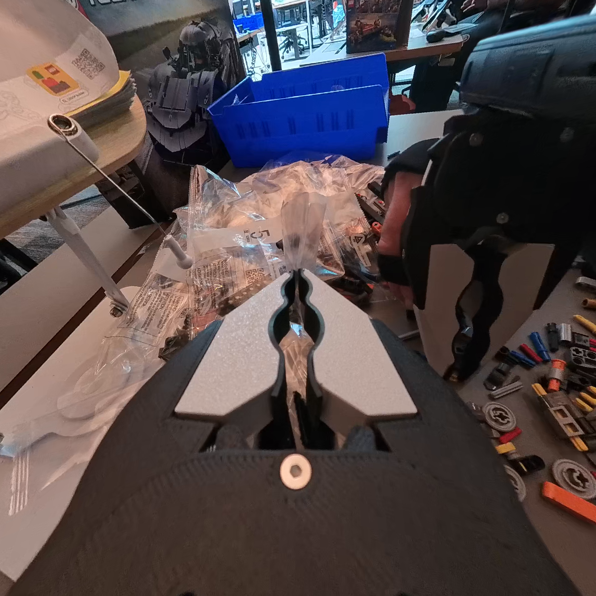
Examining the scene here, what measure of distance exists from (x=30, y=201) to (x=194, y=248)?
0.424 ft

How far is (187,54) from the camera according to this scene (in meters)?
0.393

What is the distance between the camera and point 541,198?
0.125m

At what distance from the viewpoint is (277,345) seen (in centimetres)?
8.8

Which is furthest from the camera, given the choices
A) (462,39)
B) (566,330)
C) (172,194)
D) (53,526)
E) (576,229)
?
(462,39)

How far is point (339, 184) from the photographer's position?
0.288 metres

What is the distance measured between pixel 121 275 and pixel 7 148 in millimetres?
250

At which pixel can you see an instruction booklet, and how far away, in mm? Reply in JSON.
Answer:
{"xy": [48, 64], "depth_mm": 139}

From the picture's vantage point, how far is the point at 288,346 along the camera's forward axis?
0.214 m

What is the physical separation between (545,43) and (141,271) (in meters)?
0.385

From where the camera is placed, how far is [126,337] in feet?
0.724

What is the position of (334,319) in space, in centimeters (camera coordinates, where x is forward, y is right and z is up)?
(9.5, 1.4, -0.8)

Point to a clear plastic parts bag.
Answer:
(301, 225)

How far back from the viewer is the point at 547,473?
14.8cm

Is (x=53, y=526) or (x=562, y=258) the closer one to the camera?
(x=562, y=258)

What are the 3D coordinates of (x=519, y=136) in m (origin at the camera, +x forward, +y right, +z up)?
(0.117, 0.104, 0.076)

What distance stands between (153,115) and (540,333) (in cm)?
51.5

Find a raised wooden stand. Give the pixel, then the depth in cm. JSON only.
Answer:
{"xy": [106, 142], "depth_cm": 16.0}

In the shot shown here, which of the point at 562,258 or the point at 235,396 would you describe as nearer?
the point at 235,396

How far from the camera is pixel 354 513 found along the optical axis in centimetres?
4.4
